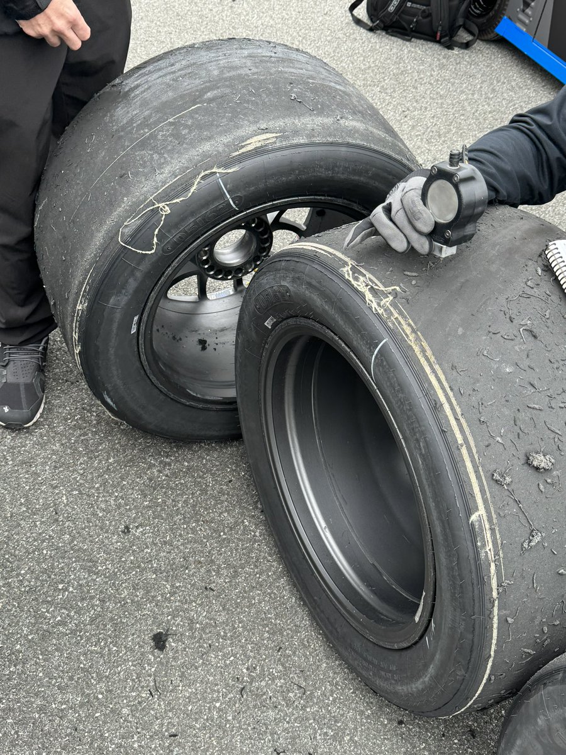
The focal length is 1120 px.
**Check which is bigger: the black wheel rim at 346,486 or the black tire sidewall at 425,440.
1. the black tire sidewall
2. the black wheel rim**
1

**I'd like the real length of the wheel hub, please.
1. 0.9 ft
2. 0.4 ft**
2

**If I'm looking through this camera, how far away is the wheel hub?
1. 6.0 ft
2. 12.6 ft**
1

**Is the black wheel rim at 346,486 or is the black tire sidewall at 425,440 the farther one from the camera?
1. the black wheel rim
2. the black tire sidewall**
1

